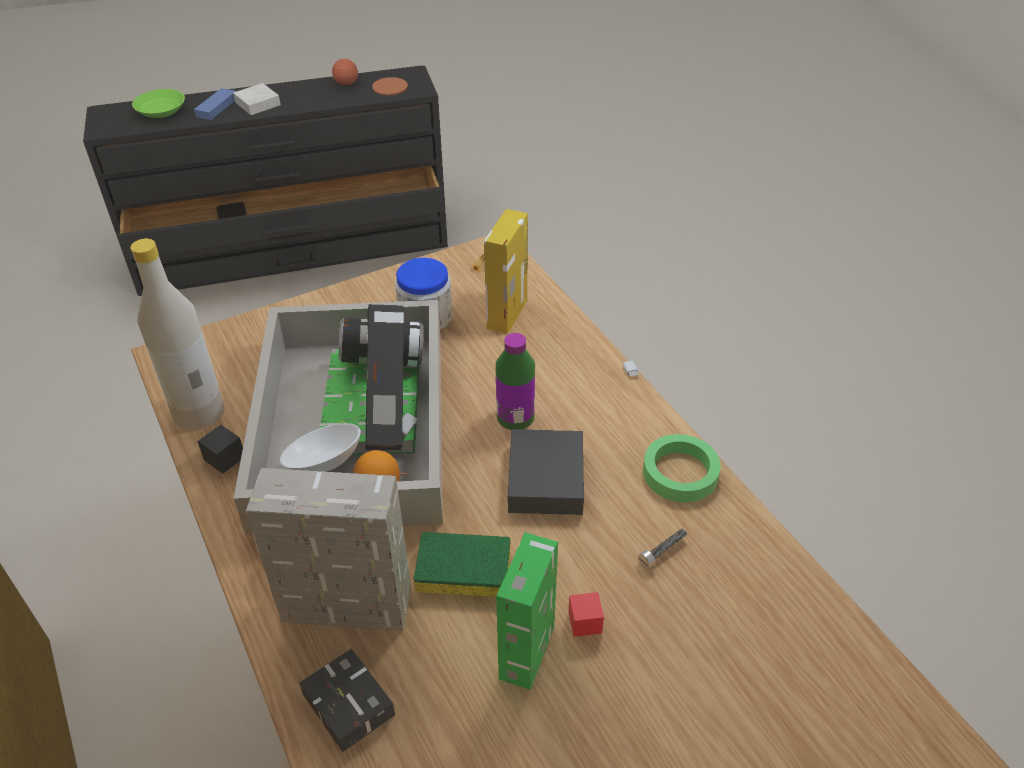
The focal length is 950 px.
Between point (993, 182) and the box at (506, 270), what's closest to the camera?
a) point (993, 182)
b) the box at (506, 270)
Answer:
b
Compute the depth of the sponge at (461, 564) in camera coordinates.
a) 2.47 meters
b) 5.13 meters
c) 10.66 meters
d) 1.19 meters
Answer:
d
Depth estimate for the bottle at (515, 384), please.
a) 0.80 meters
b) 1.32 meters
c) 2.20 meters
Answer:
b
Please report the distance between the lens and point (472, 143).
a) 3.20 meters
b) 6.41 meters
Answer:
a
